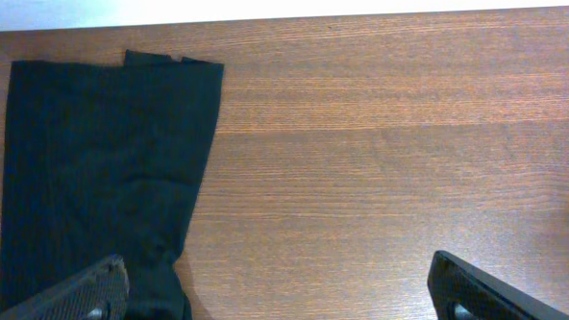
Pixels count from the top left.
Find the distance between the spot at (483, 247) and the spot at (553, 63). Measure in millimetres. Reply in plain English.
Answer:
The 3D distance between the spot at (483, 247) and the spot at (553, 63) comes to 247 mm.
Find the distance between the spot at (406, 227) and the camera. Measure in millimetres. Reply in plain English.
Answer:
The estimated depth of the spot at (406, 227) from the camera is 364 mm.
How far does the camera sit from the spot at (483, 247)? Measure in millimetres. Reply in plain English.
Answer:
The spot at (483, 247) has a depth from the camera of 361 mm.
Distance from the spot at (233, 189) to the spot at (213, 125)? Measure in millimetres. Reply in plain English.
Answer:
Straight-line distance, the spot at (213, 125) to the spot at (233, 189): 81 mm.
depth from camera for the spot at (233, 189)
Measure in millimetres. Reply in plain English.
Answer:
Along the camera's viewing axis, the spot at (233, 189) is 370 mm out.
Let me know the depth of the spot at (210, 77). Measure in millimetres. Reply in plain English.
Answer:
The spot at (210, 77) lies at roughly 384 mm from the camera.
Estimate the distance between the camera and the spot at (213, 125). Measure in millimetres. Reply in plain English.
Answer:
In this image, the depth of the spot at (213, 125) is roughly 378 mm.
Measure the spot at (210, 77) to the spot at (481, 203), straight line. Measure in millimetres. Reply in plain English.
Answer:
The spot at (210, 77) and the spot at (481, 203) are 357 mm apart.
